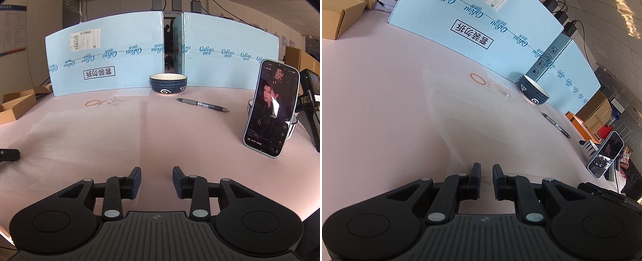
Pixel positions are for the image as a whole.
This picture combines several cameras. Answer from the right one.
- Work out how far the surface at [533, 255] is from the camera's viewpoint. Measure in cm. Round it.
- approximately 4 cm
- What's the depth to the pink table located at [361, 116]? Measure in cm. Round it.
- approximately 13 cm
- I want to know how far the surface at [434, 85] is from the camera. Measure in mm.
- approximately 244 mm
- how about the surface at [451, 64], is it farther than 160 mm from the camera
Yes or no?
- yes
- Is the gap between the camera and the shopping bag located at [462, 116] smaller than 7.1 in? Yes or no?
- no
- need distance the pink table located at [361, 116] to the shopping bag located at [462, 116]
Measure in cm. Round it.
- approximately 13 cm
